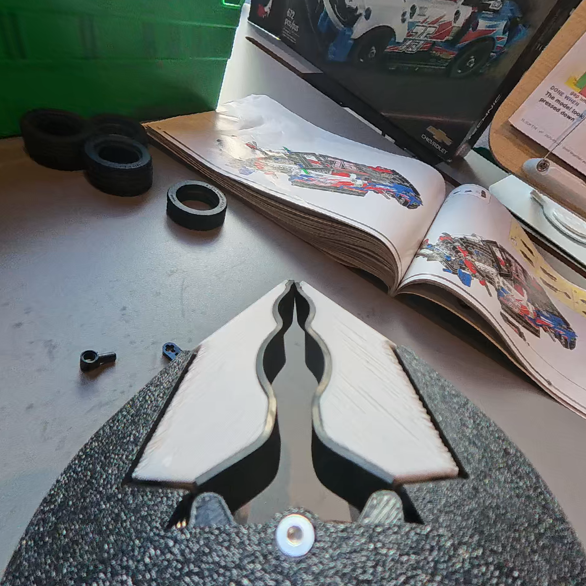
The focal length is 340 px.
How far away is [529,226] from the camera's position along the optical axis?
0.454 meters

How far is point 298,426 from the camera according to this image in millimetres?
177

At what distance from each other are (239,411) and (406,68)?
57.5 centimetres

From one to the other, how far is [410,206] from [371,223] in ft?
0.221

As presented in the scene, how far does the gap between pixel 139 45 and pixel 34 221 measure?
0.163m

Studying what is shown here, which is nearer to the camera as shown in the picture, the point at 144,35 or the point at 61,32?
the point at 61,32

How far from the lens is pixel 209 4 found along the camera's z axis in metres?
0.296

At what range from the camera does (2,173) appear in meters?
0.233

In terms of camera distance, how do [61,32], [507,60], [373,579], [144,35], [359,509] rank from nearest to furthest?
[373,579], [359,509], [61,32], [144,35], [507,60]

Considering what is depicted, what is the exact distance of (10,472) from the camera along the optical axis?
130 mm

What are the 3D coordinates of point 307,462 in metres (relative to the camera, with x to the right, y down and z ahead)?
(0.007, 0.088, 0.166)

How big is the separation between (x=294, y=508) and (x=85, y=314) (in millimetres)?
148

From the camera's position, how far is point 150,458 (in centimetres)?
6.5

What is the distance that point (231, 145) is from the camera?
32.6 cm

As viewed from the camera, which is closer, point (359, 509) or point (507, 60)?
point (359, 509)

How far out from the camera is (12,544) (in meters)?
0.116

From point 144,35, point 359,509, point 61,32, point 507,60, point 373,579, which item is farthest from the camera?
point 507,60

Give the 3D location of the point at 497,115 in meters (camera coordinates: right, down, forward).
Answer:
(0.231, -0.197, 0.396)

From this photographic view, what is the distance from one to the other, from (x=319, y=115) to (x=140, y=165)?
0.997ft

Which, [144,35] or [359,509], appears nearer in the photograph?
[359,509]

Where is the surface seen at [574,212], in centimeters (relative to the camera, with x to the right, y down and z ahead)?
(30.6, -8.5, 37.1)

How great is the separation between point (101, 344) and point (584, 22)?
53.0 cm

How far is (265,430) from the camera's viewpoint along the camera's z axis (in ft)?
0.231
